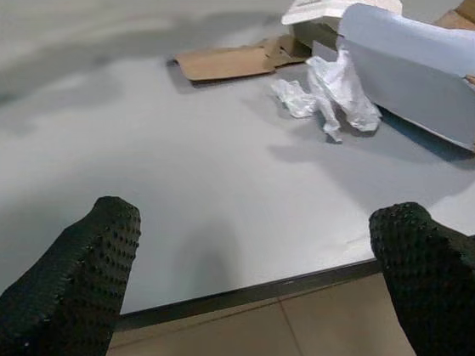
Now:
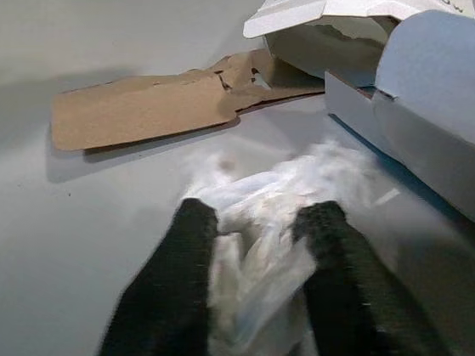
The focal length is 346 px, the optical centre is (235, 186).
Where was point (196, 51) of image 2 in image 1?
[245, 36]
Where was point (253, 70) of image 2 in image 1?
[281, 47]
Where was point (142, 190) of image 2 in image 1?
[235, 96]
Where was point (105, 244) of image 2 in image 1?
[225, 114]
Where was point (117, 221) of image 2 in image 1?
[227, 106]
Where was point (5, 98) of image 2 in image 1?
[140, 57]
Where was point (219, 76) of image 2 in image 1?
[262, 49]
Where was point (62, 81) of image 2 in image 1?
[169, 50]
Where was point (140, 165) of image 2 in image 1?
[230, 87]
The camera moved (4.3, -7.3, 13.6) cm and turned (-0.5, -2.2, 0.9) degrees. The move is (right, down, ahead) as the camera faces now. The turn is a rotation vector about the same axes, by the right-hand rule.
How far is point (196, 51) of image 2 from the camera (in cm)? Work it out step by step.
In image 1: (245, 36)
Lens distortion: small
Without the rotation = (245, 36) rotated by (0.5, 2.2, -0.9) degrees = (256, 32)
Parallax in x = 256 - 196 = 60 px
Pixels from centre = 256 - 235 = 21 px
Depth = (focal length * move right - pixels from centre * move ahead) / parallax = (346 * 4.3 - 21 * 13.6) / 60 = (1487.8 - 285.6) / 60 = 1202.2 / 60 = 20.0 cm
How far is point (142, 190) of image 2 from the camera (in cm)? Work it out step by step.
In image 1: (235, 96)
Lens distortion: small
Without the rotation = (235, 96) rotated by (0.5, 2.2, -0.9) degrees = (247, 93)
Parallax in x = 247 - 142 = 105 px
Pixels from centre = 247 - 235 = 12 px
Depth = (focal length * move right - pixels from centre * move ahead) / parallax = (346 * 4.3 - 12 * 13.6) / 105 = (1487.8 - 163.2) / 105 = 1324.6 / 105 = 12.6 cm
